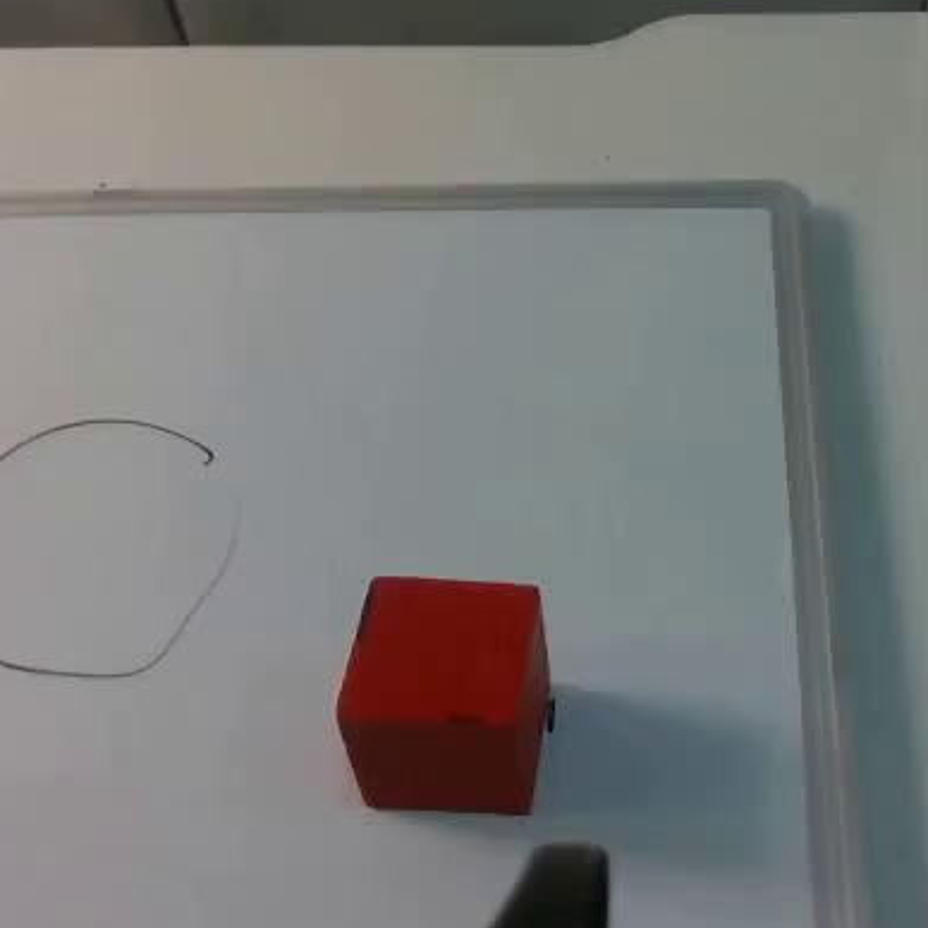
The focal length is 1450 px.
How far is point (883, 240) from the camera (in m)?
0.610
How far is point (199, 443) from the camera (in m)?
0.528
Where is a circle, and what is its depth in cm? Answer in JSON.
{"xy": [70, 551], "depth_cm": 49.5}
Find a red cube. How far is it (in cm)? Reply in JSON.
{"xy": [448, 694], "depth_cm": 39.1}
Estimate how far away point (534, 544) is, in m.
0.495
